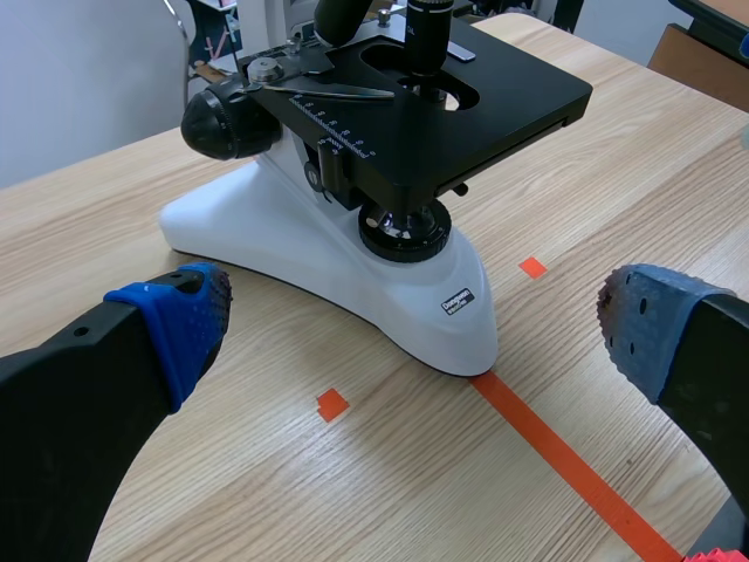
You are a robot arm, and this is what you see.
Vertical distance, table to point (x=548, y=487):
0.0 inches
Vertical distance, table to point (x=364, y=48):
7.2 inches
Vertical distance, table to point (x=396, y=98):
7.1 inches
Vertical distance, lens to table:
12.1 inches
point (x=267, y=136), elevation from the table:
4.6 inches
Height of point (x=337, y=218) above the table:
2.9 inches
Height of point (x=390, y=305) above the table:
2.1 inches
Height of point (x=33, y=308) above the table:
0.0 inches
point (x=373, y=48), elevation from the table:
7.1 inches
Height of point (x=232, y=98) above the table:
5.7 inches
